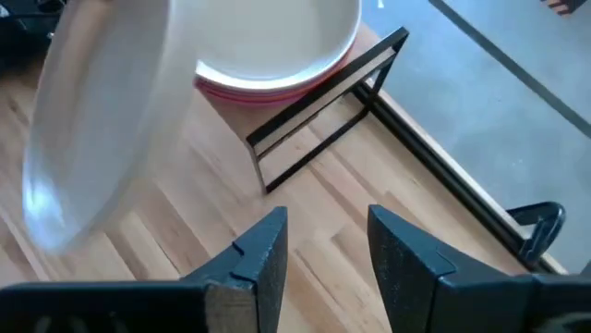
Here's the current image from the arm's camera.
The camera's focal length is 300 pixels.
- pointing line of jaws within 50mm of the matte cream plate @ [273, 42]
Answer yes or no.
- No.
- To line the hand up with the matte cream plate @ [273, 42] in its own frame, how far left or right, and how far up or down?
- 39mm left, 67mm up.
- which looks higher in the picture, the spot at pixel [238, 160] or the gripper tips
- The spot at pixel [238, 160].
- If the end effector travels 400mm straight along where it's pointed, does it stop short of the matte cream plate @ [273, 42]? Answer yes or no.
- No.
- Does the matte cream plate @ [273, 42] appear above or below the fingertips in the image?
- Above.
